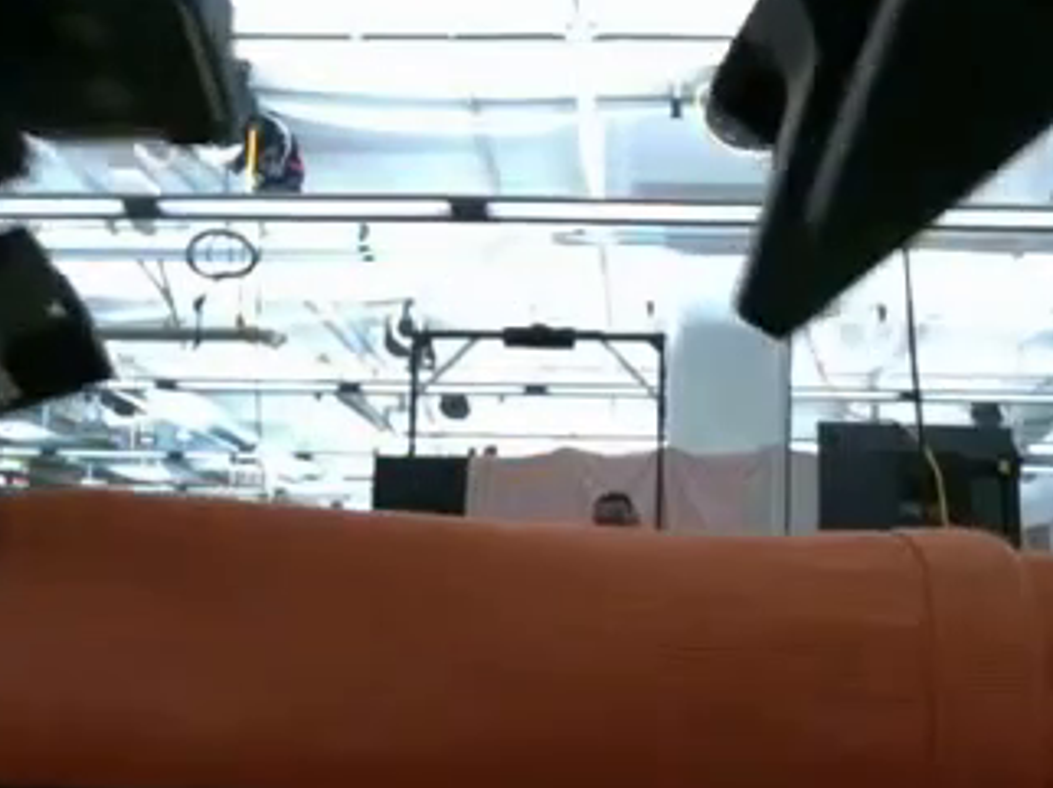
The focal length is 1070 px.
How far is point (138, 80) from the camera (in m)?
0.220
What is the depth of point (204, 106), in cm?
22.9
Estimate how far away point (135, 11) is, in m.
0.203
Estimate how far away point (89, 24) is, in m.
0.205
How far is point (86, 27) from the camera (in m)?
0.206
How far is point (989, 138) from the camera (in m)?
0.142
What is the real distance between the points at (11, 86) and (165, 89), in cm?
3.0
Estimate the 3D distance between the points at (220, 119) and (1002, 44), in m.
0.163
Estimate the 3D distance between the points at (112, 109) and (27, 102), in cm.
1.6
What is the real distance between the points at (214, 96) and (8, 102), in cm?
4.2
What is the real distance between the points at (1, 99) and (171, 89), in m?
0.035
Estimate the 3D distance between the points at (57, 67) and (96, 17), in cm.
1.8
